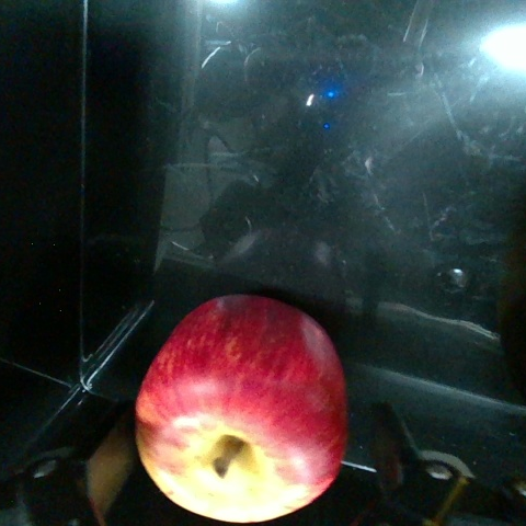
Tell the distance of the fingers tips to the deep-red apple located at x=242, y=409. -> about 50mm
